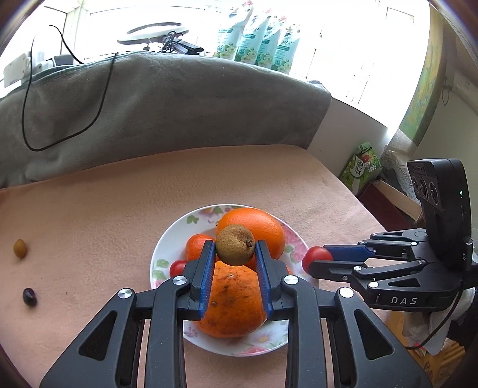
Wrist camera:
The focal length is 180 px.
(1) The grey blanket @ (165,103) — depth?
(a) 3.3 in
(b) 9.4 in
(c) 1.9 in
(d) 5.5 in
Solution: b
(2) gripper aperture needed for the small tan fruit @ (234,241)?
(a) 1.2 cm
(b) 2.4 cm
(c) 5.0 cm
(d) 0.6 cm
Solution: b
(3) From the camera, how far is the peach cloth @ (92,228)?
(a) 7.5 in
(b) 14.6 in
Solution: a
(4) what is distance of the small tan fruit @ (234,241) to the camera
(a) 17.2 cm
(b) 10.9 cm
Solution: b
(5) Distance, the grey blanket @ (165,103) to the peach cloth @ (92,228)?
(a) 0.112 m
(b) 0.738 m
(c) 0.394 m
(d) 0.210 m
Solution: d
